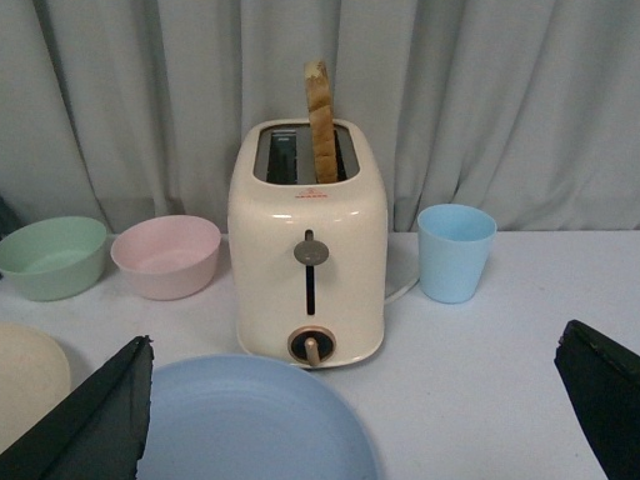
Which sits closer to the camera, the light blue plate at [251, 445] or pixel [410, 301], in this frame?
Pretty sure it's the light blue plate at [251, 445].
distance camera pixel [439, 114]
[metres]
0.55 m from the camera.
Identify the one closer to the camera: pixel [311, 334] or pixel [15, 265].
It looks like pixel [311, 334] is nearer.
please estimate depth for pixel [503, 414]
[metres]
Roughly 0.41 m from the viewpoint.
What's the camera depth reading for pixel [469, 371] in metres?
0.45 m.
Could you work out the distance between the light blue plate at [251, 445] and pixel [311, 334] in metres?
I get 0.10 m.
